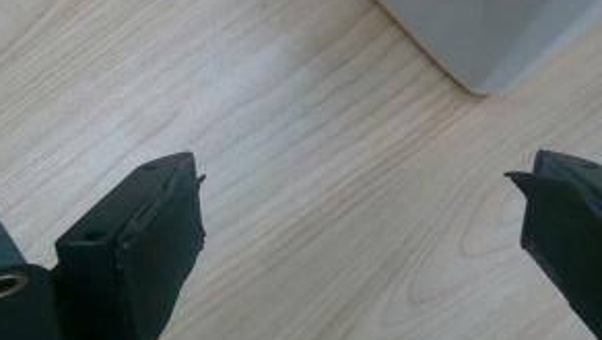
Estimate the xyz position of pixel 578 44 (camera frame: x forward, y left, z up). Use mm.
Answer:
(211, -135, 61)

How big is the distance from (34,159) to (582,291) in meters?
0.22

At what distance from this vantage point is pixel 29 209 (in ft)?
0.68

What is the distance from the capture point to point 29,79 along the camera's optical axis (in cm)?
22.2

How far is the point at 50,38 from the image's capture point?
0.746 feet

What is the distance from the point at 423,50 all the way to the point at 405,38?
0.01 metres

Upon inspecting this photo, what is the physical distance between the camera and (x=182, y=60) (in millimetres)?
220

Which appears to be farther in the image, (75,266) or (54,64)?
(54,64)

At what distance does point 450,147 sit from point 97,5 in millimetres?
185

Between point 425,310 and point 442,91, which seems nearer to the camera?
point 425,310

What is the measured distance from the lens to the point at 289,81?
21.4cm

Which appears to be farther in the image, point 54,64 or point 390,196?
point 54,64

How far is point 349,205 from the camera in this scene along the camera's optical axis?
0.650 feet

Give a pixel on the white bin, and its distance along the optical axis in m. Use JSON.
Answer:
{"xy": [499, 1], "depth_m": 0.143}

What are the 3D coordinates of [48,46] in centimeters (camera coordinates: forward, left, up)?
(22.6, 12.2, 6.0)

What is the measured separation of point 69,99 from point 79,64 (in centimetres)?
1.8

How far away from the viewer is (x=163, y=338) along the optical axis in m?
0.19

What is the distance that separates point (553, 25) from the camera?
5.47 inches
